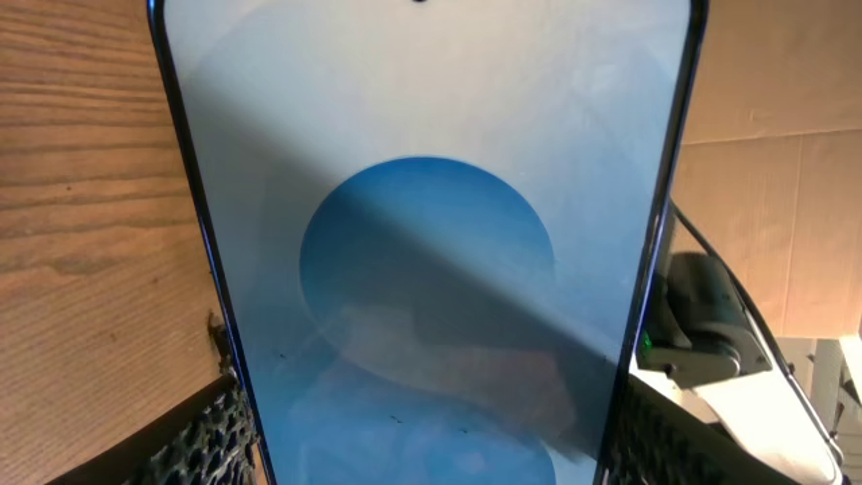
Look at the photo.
How far are the tips of the gripper jaws from the phone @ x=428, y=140?
[1] 0.10m
[2] 0.19m
[3] 0.06m
[4] 0.03m
[3] 0.06m
